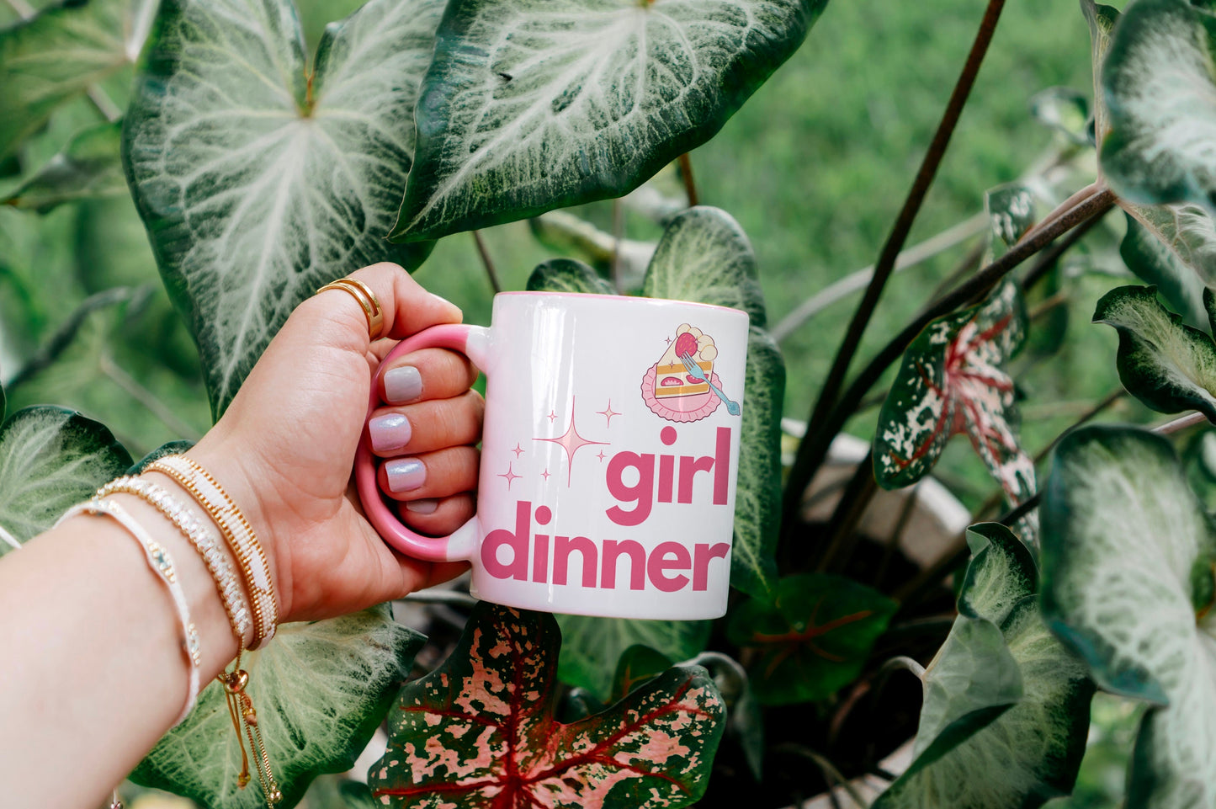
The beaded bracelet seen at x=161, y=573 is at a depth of 31.6 centimetres.
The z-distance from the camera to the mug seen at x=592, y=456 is 31.9 centimetres.
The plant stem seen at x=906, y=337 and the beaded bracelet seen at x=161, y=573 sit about 27.1 centimetres from each other.
